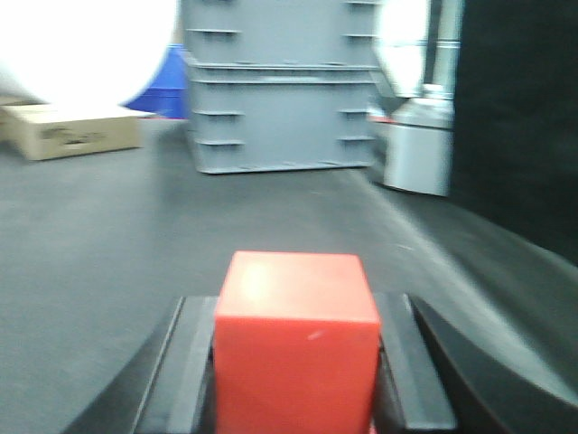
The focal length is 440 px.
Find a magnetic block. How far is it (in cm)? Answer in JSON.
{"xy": [296, 339], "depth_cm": 8.7}
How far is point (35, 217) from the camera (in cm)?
73.6
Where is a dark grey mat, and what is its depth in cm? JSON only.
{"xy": [117, 226], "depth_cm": 71.9}
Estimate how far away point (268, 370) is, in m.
0.089
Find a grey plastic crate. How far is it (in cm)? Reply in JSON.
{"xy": [280, 86], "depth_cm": 92.5}
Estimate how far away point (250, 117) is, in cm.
93.4
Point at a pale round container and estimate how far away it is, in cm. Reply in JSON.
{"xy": [420, 149], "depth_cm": 87.7}
